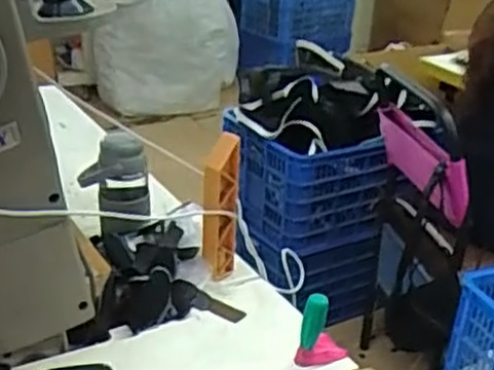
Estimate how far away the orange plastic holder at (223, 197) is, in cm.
100.6
